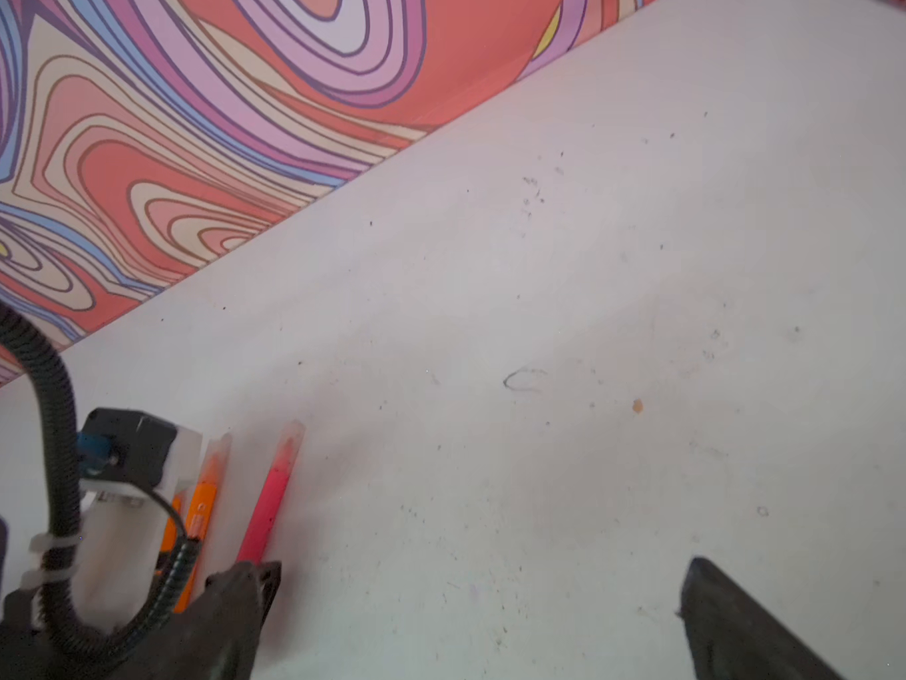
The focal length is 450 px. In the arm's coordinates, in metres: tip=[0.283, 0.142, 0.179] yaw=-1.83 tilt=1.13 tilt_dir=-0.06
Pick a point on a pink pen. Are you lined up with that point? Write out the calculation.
Pink pen: pixel (291, 437)
Where the gripper would land if lowered straight down: (596, 634)
Gap right in the picture: about -0.219 m
Gap up in the picture: about 0.133 m
Picture right, in the arm's axes = (cos(yaw), sin(yaw)) = (cos(-1.83), sin(-1.83)) = (-0.256, -0.967)
Picture up, in the arm's axes = (-sin(yaw), cos(yaw)) = (0.967, -0.256)
Move = gap right * picture right + gap up * picture up = -0.219 * (-0.256, -0.967) + 0.133 * (0.967, -0.256) = (0.185, 0.178) m
Goal = tip + move = (0.283, 0.142) + (0.185, 0.178) = (0.468, 0.320) m
Length of the move = sqrt(0.185^2 + 0.178^2) = 0.257 m
Lined up (within 0.02 m)? 0.257 >= 0.02, so no
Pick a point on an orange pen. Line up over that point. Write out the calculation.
Orange pen: pixel (216, 457)
Where the gripper would land if lowered straight down: (596, 634)
Gap right in the picture: about -0.290 m
Gap up in the picture: about 0.127 m
Picture right, in the arm's axes = (cos(yaw), sin(yaw)) = (cos(-1.83), sin(-1.83)) = (-0.256, -0.967)
Picture up, in the arm's axes = (-sin(yaw), cos(yaw)) = (0.967, -0.256)
Move = gap right * picture right + gap up * picture up = -0.290 * (-0.256, -0.967) + 0.127 * (0.967, -0.256) = (0.197, 0.248) m
Goal = tip + move = (0.283, 0.142) + (0.197, 0.248) = (0.480, 0.390) m
Length of the move = sqrt(0.197^2 + 0.248^2) = 0.317 m
Lined up already (within 0.02 m)? 0.317 >= 0.02, so no
